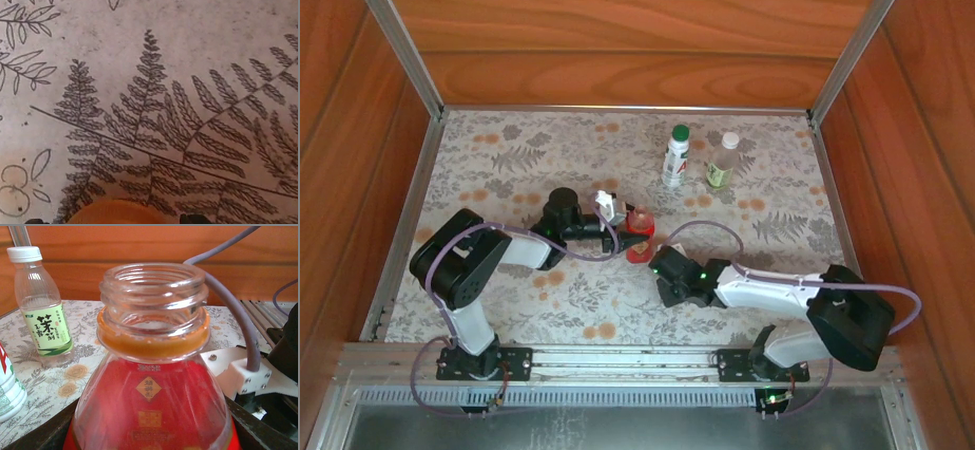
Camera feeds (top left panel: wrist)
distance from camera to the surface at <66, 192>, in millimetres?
The surface at <66, 192> sits about 103 mm away.
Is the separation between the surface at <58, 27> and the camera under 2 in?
no
